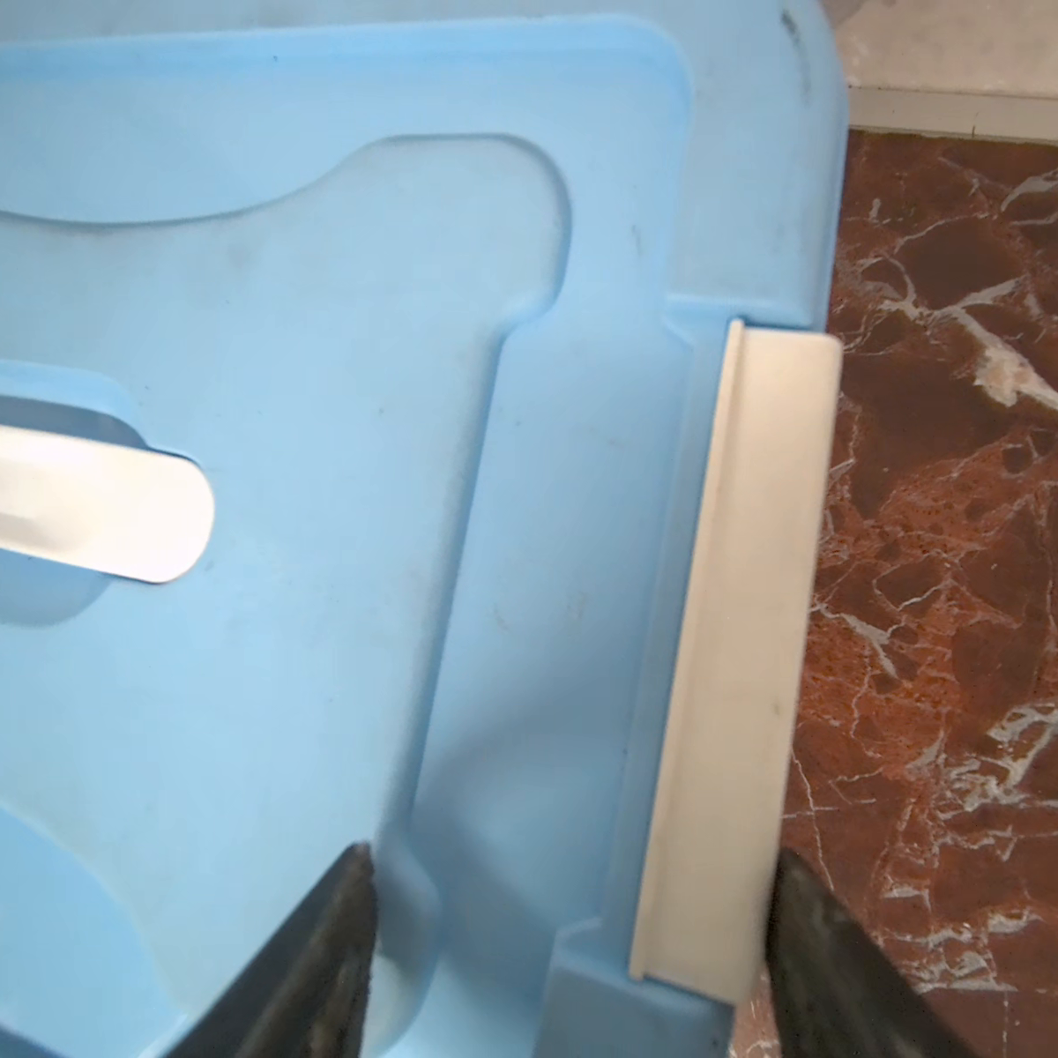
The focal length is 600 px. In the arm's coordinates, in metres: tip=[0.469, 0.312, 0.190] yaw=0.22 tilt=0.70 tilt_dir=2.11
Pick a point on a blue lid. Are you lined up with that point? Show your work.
Blue lid: at (367, 251)
Going straight down, the gripper lands at: (552, 873)
Offset right in the image: about -0.037 m
Offset up in the image: about 0.106 m
Image right, in the arm's axes = (cos(yaw), sin(yaw)) = (cos(0.22), sin(0.22)) = (0.976, 0.218)
Image up, in the arm's axes = (-sin(yaw), cos(yaw)) = (-0.218, 0.976)
Move = offset right * image right + offset up * image up = -0.037 * (0.976, 0.218) + 0.106 * (-0.218, 0.976) = (-0.059, 0.095) m
Goal = tip + move = (0.469, 0.312) + (-0.059, 0.095) = (0.410, 0.407) m
Distance to move = sqrt((-0.059)^2 + 0.095^2) = 0.112 m
Lined up (within 0.02 m)? 0.112 >= 0.02, so no
